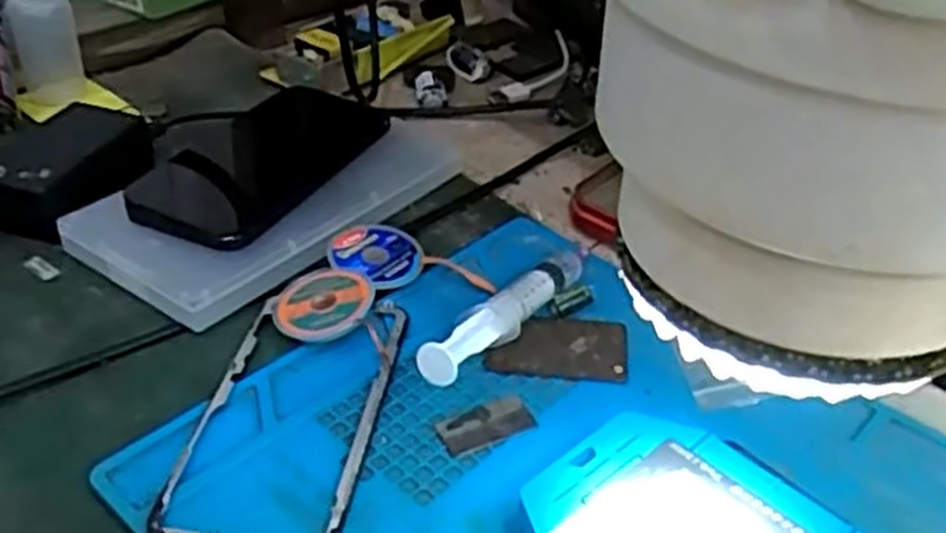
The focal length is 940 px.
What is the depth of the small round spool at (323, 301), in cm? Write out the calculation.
Opposite edges: (274, 305), (372, 305)
Actual span ≈ 4.4 cm
Apparent span = 372 - 274 = 98 px
Depth = focal length × actual span / apparent span = 940 × 4.4 / 98 = 42.2 cm
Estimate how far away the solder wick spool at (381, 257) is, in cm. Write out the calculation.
Opposite edges: (327, 257), (423, 257)
Actual span ≈ 4.7 cm
Apparent span = 423 - 327 = 96 px
Depth = focal length × actual span / apparent span = 940 × 4.7 / 96 = 46.0 cm
